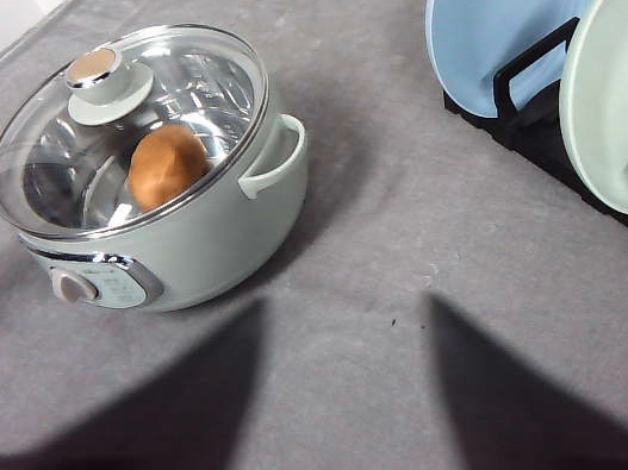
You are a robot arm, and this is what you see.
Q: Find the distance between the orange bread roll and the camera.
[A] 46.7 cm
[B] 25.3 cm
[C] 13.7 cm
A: [A] 46.7 cm
